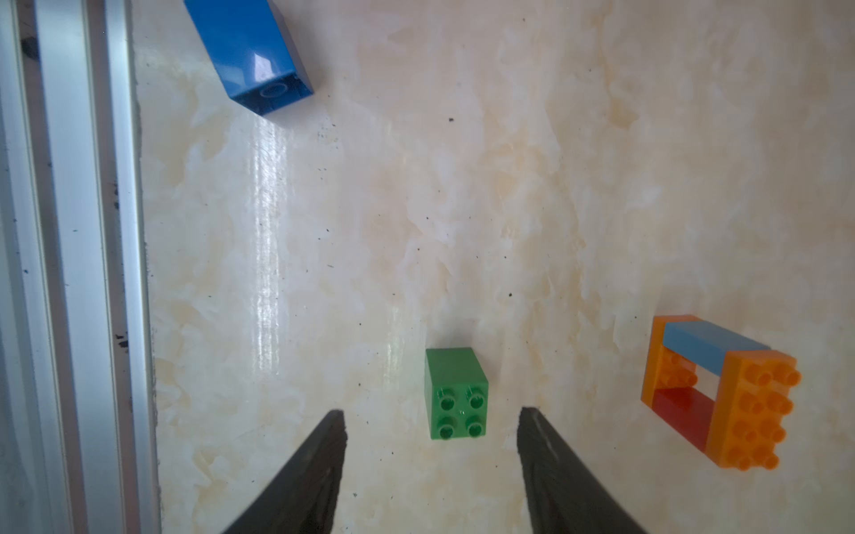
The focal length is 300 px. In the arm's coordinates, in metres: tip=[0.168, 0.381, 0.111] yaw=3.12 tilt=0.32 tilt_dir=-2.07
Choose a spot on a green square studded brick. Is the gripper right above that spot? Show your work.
Green square studded brick: at (455, 381)
Spot straight below the gripper: (407, 313)
Gap right in the picture: about 0.024 m
Gap up in the picture: about -0.024 m
Picture right, in the arm's axes = (cos(yaw), sin(yaw)) = (cos(3.12), sin(3.12)) = (-1.000, 0.022)
Picture up, in the arm's axes = (-sin(yaw), cos(yaw)) = (-0.022, -1.000)
Move = gap right * picture right + gap up * picture up = 0.024 * (-1.000, 0.022) + (-0.024) * (-0.022, -1.000) = (-0.023, 0.025) m
New position = tip + move = (0.168, 0.381) + (-0.023, 0.025) = (0.145, 0.406) m
Distance to move = sqrt((-0.023)^2 + 0.025^2) = 0.034 m
Lined up (within 0.02 m)? 0.034 >= 0.02, so no
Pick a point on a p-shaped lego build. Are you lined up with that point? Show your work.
P-shaped lego build: at (731, 427)
Spot straight below the gripper: (407, 313)
Gap right in the picture: about 0.176 m
Gap up in the picture: about -0.049 m
Picture right, in the arm's axes = (cos(yaw), sin(yaw)) = (cos(3.12), sin(3.12)) = (-1.000, 0.022)
Picture up, in the arm's axes = (-sin(yaw), cos(yaw)) = (-0.022, -1.000)
Move = gap right * picture right + gap up * picture up = 0.176 * (-1.000, 0.022) + (-0.049) * (-0.022, -1.000) = (-0.175, 0.053) m
New position = tip + move = (0.168, 0.381) + (-0.175, 0.053) = (-0.007, 0.434) m
Distance to move = sqrt((-0.175)^2 + 0.053^2) = 0.183 m
Lined up (within 0.02 m)? 0.183 >= 0.02, so no
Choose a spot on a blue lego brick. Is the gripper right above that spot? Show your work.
Blue lego brick: at (242, 28)
Spot straight below the gripper: (407, 313)
Gap right in the picture: about -0.073 m
Gap up in the picture: about 0.133 m
Picture right, in the arm's axes = (cos(yaw), sin(yaw)) = (cos(3.12), sin(3.12)) = (-1.000, 0.022)
Picture up, in the arm's axes = (-sin(yaw), cos(yaw)) = (-0.022, -1.000)
Move = gap right * picture right + gap up * picture up = -0.073 * (-1.000, 0.022) + 0.133 * (-0.022, -1.000) = (0.070, -0.135) m
New position = tip + move = (0.168, 0.381) + (0.070, -0.135) = (0.238, 0.246) m
Distance to move = sqrt(0.070^2 + (-0.135)^2) = 0.152 m
Lined up (within 0.02 m)? 0.152 >= 0.02, so no
